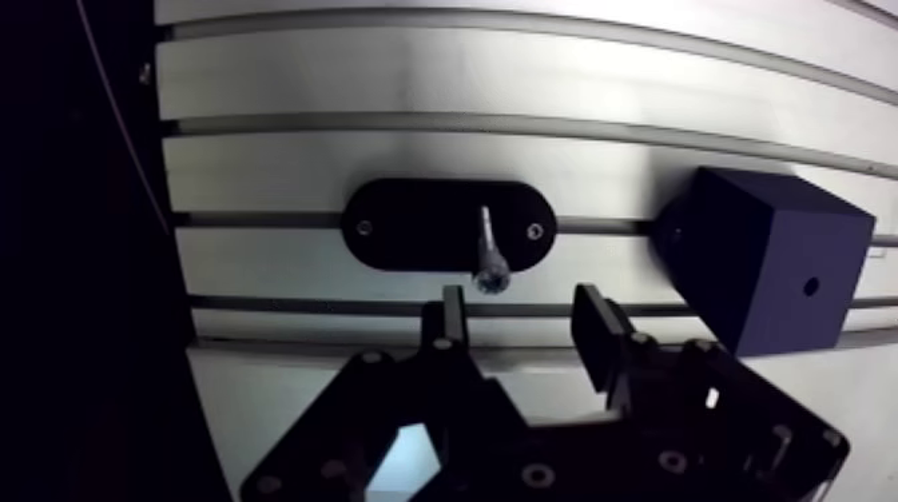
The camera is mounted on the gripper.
### In three-dimensional space, how far apart are the dark block at (759, 238) and the low black oval holder at (413, 218) in centimetres?
15.9 centimeters

### Do you know how wide the low black oval holder at (413, 218) is in centimetres?
4.3 centimeters

### How long is the low black oval holder at (413, 218) at its longest point in centimetres?
10.4 centimeters

### what depth is the dark block at (759, 238) at
Report lengths in centimetres.
19.0 centimeters

